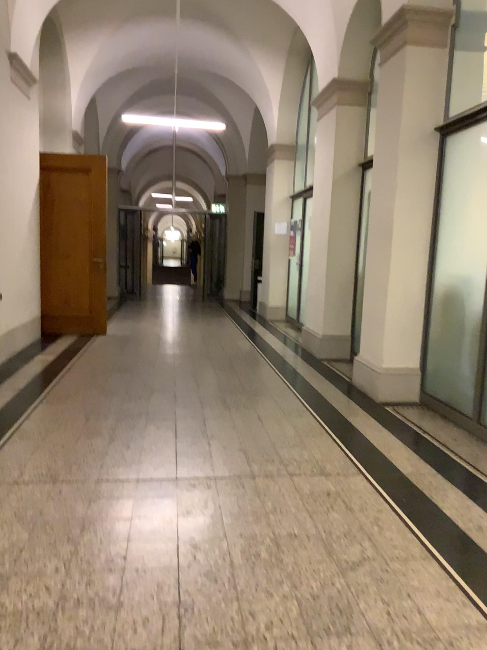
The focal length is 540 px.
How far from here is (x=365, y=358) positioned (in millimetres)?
4746

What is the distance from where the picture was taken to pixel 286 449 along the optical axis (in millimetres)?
3242

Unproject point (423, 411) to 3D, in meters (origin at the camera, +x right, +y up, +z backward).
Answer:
(1.38, -0.71, -4.11)

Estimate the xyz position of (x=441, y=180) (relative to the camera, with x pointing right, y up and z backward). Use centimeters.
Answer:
(154, 106, -417)

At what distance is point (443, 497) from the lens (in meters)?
2.66

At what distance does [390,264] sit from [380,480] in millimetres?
2108

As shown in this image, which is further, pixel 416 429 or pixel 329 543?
pixel 416 429

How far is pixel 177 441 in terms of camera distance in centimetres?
328

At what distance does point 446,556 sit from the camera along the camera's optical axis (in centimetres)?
214

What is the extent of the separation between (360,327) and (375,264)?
24.4 inches

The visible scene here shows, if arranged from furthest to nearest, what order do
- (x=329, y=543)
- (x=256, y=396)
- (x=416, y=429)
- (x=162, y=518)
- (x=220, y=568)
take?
(x=256, y=396), (x=416, y=429), (x=162, y=518), (x=329, y=543), (x=220, y=568)

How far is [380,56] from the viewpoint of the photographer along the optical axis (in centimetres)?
453

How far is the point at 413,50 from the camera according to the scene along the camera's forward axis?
417 cm

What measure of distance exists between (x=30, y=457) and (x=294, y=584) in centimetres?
171

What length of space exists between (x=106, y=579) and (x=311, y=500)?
3.49ft

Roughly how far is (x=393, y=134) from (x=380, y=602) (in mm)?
3603

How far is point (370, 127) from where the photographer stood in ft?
15.3

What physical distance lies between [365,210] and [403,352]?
132 centimetres

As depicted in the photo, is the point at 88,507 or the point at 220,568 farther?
the point at 88,507

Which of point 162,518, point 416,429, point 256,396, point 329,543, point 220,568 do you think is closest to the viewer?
point 220,568

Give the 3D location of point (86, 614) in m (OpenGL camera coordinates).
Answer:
(-0.50, -0.94, -1.71)

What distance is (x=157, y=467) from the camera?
9.46ft
